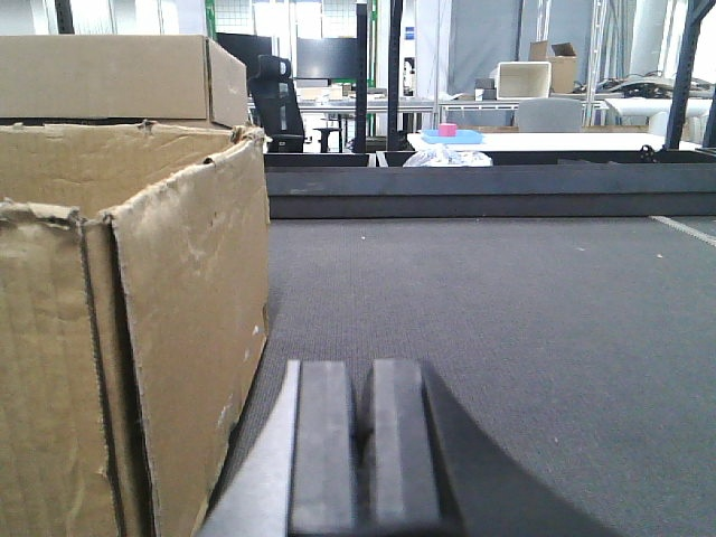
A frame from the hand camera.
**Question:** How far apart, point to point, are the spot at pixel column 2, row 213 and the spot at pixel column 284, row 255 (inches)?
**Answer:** 23.5 in

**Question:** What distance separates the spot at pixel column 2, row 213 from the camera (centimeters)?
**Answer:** 17.5 cm

